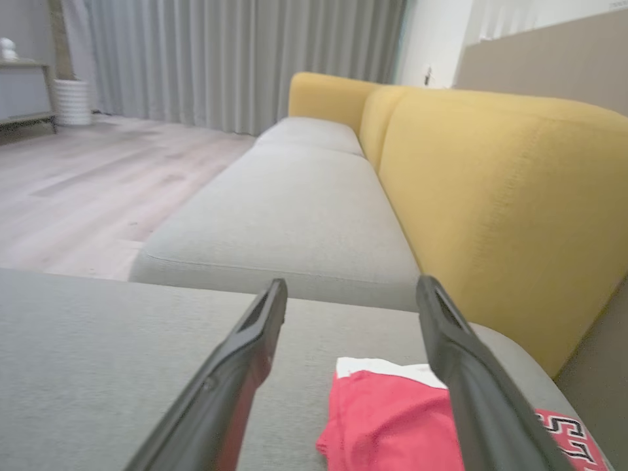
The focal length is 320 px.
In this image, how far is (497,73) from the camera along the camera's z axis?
1.140m

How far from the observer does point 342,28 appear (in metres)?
3.143

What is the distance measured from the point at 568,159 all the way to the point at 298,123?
1895 mm

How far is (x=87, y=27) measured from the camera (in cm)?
320.1

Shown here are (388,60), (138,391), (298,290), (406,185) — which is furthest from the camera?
(388,60)

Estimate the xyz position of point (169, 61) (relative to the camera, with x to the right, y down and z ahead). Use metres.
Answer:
(-1.388, -1.672, 3.360)

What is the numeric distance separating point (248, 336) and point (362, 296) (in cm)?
51.2

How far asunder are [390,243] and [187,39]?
11.310ft

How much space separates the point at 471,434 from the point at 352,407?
0.197 metres

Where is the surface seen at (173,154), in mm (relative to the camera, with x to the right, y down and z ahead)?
(-996, -573, 2463)

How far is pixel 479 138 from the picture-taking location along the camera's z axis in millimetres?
556

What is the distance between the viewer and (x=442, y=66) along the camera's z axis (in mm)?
1771

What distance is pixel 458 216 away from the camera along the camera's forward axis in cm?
56.9

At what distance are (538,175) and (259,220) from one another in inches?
19.96

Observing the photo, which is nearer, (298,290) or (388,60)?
(298,290)

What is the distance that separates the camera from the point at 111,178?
1874 mm

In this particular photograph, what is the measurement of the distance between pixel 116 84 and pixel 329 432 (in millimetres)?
4130

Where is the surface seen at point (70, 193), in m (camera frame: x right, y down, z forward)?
(-1.141, -0.193, 1.631)

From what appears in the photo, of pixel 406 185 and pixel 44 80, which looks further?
pixel 44 80

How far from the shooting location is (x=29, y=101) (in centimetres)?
237.3

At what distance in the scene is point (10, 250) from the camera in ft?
3.783

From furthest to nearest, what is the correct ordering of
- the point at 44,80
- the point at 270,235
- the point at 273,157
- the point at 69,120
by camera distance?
the point at 69,120 > the point at 44,80 > the point at 273,157 > the point at 270,235

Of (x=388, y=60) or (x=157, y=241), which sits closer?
(x=157, y=241)
